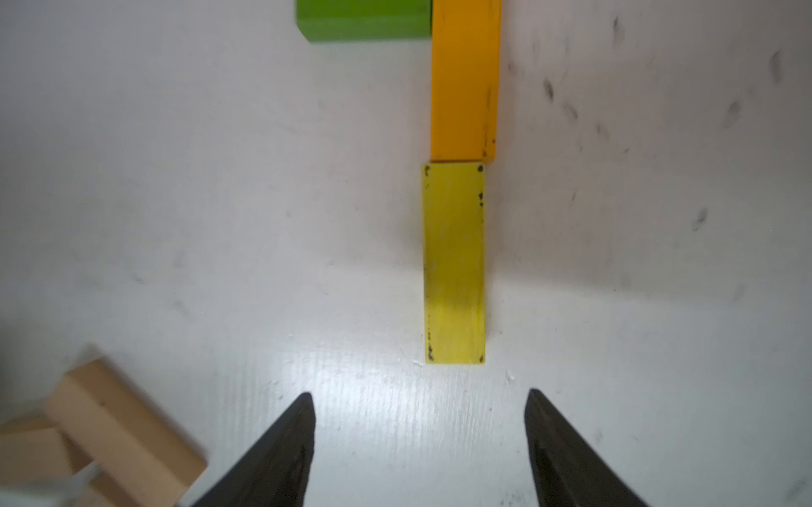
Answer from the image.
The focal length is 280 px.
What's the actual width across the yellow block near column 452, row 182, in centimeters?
2.5 centimetres

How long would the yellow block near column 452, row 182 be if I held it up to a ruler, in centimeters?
8.1 centimetres

